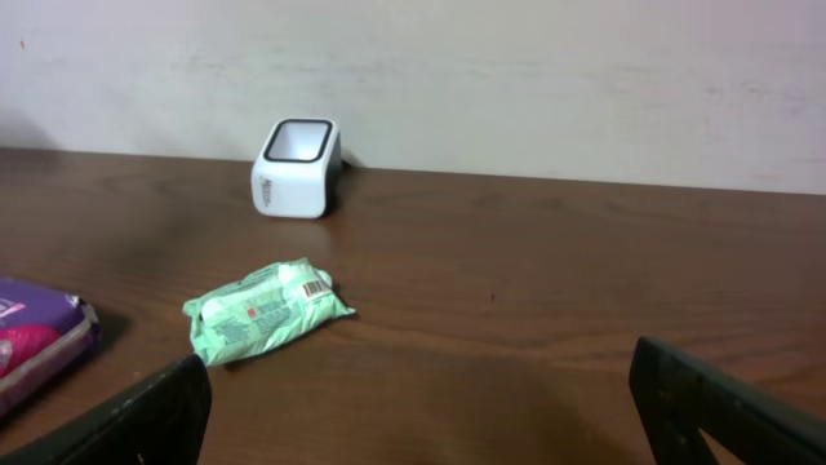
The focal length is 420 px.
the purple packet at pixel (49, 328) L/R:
left
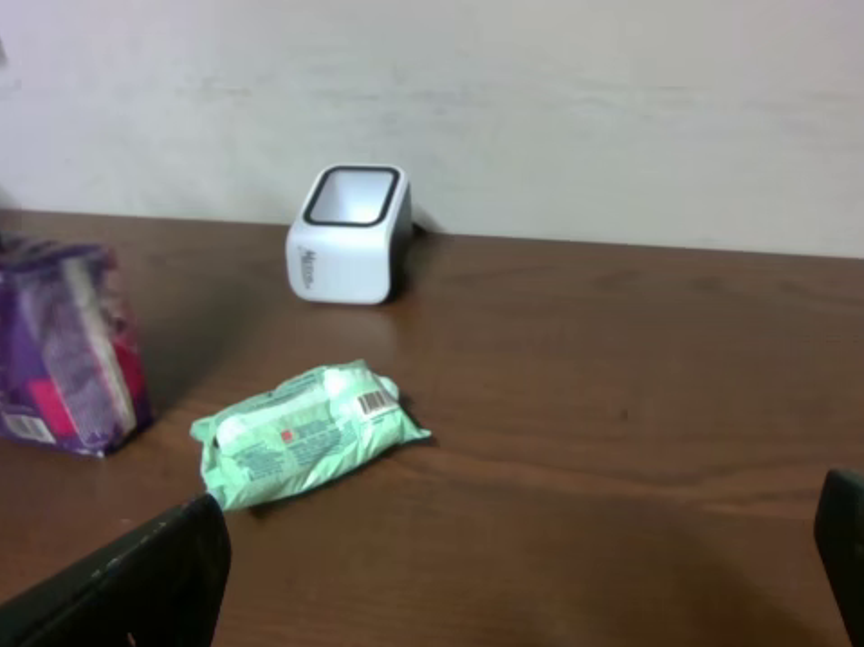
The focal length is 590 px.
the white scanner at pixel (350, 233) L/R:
left
